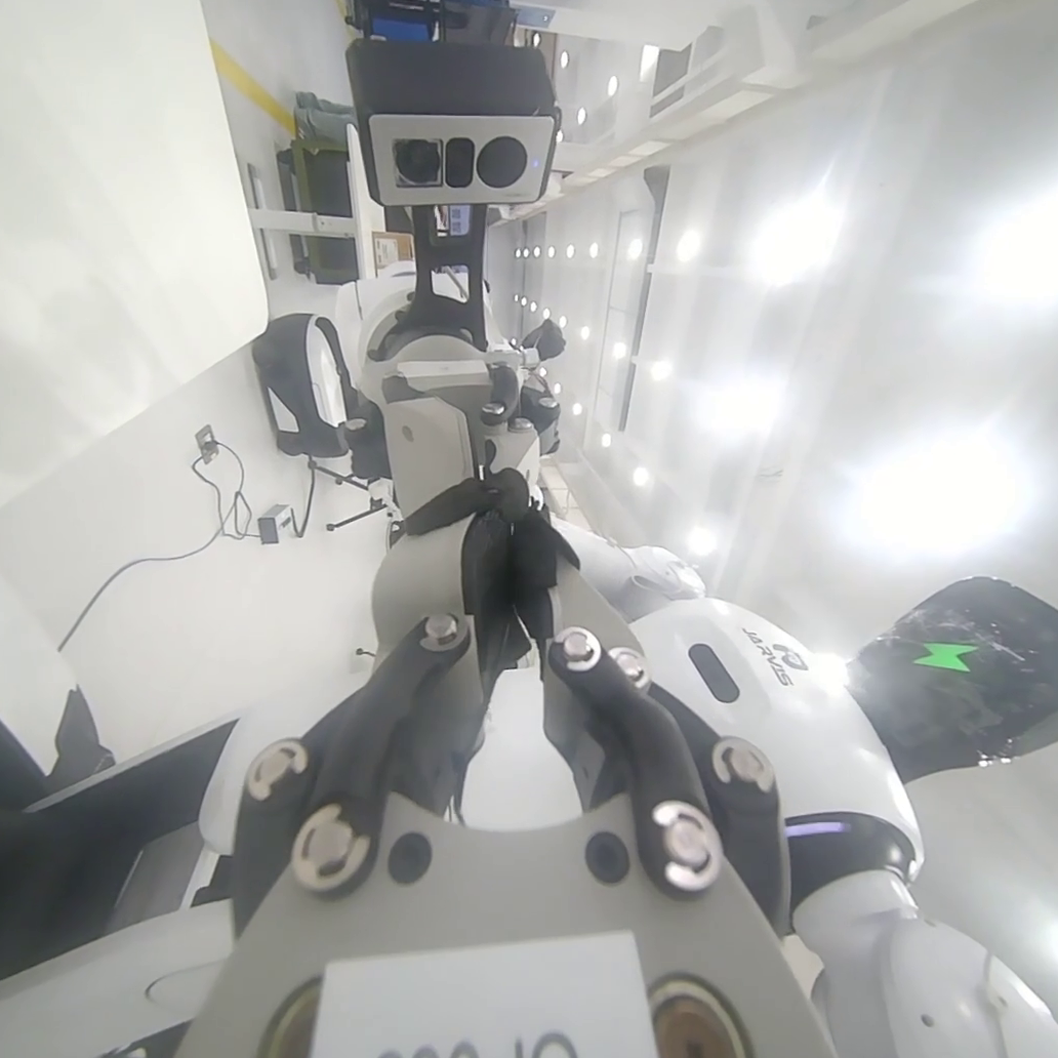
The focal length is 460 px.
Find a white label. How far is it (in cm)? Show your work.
Pixel: (561, 1007)
Edges: (320, 1004), (647, 1004)
Apparent span = 647 - 320 = 327 px
Physical span ≈ 3.7 cm
Distance = focal length × physical span / apparent span = 460 × 3.7 / 327 = 5.2 cm
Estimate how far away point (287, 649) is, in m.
2.240
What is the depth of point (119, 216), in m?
0.320
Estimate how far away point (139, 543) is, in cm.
133.5
